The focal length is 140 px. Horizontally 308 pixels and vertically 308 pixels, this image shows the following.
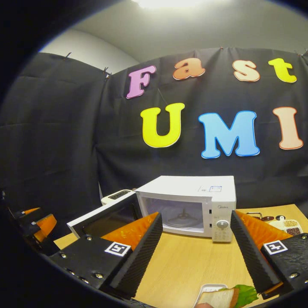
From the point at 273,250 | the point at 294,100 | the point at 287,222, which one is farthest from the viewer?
the point at 294,100

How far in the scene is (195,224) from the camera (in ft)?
1.67

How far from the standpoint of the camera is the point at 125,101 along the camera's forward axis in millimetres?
1050

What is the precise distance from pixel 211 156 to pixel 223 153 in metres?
0.08

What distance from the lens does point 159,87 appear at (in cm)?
90.2

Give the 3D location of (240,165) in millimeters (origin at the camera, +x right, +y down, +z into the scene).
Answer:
(480, 79, 656)

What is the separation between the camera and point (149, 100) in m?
0.94

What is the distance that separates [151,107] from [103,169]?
2.407ft

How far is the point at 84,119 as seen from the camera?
1.18 meters

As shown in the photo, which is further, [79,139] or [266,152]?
[79,139]

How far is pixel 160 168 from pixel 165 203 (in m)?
0.31

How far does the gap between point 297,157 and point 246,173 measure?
0.34 meters

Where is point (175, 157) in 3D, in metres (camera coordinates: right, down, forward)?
(0.136, 0.026, 0.856)

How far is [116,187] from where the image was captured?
113.6 centimetres

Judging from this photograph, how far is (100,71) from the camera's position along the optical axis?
1183 mm

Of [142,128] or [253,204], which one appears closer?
[253,204]

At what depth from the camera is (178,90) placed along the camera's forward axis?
2.730ft
